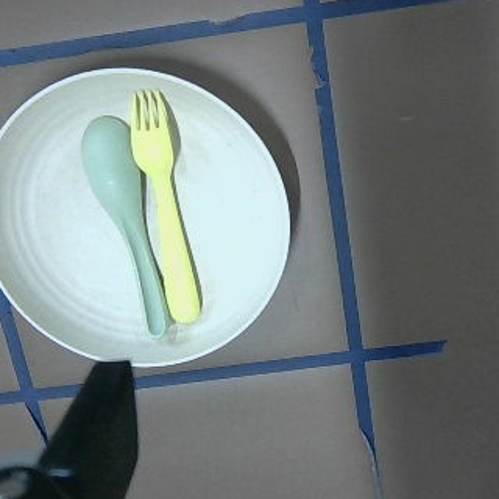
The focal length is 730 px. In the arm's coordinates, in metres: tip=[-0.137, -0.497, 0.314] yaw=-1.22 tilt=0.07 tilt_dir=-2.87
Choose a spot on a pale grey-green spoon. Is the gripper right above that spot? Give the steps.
Pale grey-green spoon: pixel (111, 172)
Where the gripper would land: (331, 126)
Offset right in the image ≈ -0.137 m
Offset up in the image ≈ -0.023 m
Image right, in the arm's axes = (cos(yaw), sin(yaw)) = (cos(-1.22), sin(-1.22)) = (0.344, -0.939)
Image up, in the arm's axes = (-sin(yaw), cos(yaw)) = (0.939, 0.344)
Move = offset right · image right + offset up · image up = -0.137 · (0.344, -0.939) + (-0.023) · (0.939, 0.344) = (-0.069, 0.121) m
Goal = tip + move = (-0.137, -0.497) + (-0.069, 0.121) = (-0.206, -0.376) m
Length of the move = √((-0.069)² + 0.121²) = 0.139 m
Lined up (within 0.02 m)? 0.139 ≥ 0.02, so no
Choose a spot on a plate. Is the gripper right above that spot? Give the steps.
Plate: pixel (60, 261)
Where the gripper would land: (331, 126)
Offset right in the image ≈ -0.182 m
Offset up in the image ≈ -0.087 m
Image right, in the arm's axes = (cos(yaw), sin(yaw)) = (cos(-1.22), sin(-1.22)) = (0.344, -0.939)
Image up, in the arm's axes = (-sin(yaw), cos(yaw)) = (0.939, 0.344)
Move = offset right · image right + offset up · image up = -0.182 · (0.344, -0.939) + (-0.087) · (0.939, 0.344) = (-0.144, 0.141) m
Goal = tip + move = (-0.137, -0.497) + (-0.144, 0.141) = (-0.281, -0.356) m
Length of the move = √((-0.144)² + 0.141²) = 0.202 m
Lined up (within 0.02 m)? 0.202 ≥ 0.02, so no
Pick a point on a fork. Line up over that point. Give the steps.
Fork: pixel (153, 152)
Where the gripper would land: (331, 126)
Offset right in the image ≈ -0.110 m
Offset up in the image ≈ -0.011 m
Image right, in the arm's axes = (cos(yaw), sin(yaw)) = (cos(-1.22), sin(-1.22)) = (0.344, -0.939)
Image up, in the arm's axes = (-sin(yaw), cos(yaw)) = (0.939, 0.344)
Move = offset right · image right + offset up · image up = -0.110 · (0.344, -0.939) + (-0.011) · (0.939, 0.344) = (-0.048, 0.100) m
Goal = tip + move = (-0.137, -0.497) + (-0.048, 0.100) = (-0.185, -0.397) m
Length of the move = √((-0.048)² + 0.100²) = 0.111 m
Lined up before the move (within 0.02 m)? 0.111 ≥ 0.02, so no
